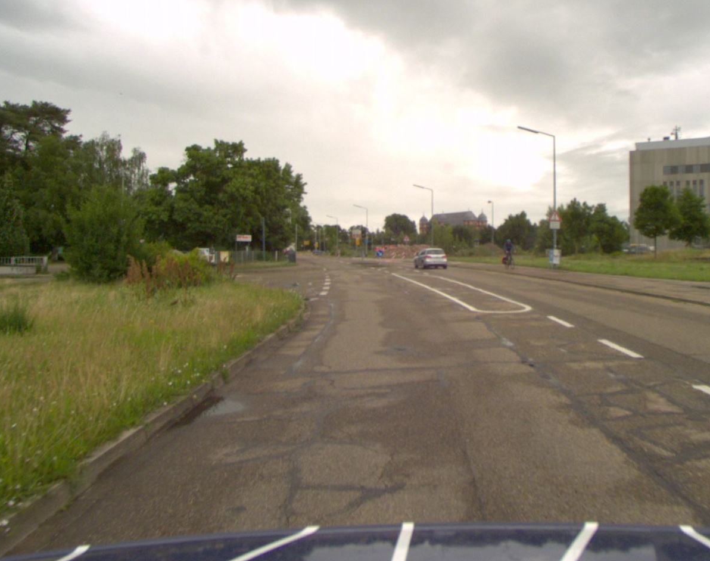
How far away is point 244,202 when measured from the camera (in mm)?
40248

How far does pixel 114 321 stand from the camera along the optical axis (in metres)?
9.86

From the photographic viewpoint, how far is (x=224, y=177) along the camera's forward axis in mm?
40698

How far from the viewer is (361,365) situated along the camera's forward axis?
7849 millimetres

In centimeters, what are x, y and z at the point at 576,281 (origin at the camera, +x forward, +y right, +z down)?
(2466, 1057, 3)

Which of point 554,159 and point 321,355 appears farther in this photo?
point 554,159

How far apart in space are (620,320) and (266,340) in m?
7.71

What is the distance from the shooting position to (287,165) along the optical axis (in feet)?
244

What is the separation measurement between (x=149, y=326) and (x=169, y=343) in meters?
1.63

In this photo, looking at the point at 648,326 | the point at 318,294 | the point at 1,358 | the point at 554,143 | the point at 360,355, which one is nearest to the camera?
the point at 1,358

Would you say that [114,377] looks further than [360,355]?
No

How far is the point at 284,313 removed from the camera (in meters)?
11.6

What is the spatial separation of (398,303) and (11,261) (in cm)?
3307

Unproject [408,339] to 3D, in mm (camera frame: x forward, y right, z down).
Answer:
(9911, 1036, 1062)

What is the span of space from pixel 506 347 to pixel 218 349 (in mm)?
4554

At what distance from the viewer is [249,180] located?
40778 millimetres

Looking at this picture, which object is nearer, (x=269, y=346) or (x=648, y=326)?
(x=269, y=346)

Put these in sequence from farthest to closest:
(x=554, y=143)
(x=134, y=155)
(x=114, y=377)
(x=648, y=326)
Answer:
(x=134, y=155) > (x=554, y=143) > (x=648, y=326) > (x=114, y=377)

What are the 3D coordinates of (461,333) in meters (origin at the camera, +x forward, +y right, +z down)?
(10.60, 2.17, 1.03)

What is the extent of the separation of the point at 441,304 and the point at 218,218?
1055 inches

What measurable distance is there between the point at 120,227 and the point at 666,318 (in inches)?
718

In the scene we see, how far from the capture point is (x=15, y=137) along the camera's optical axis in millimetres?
75076

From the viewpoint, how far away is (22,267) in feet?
126
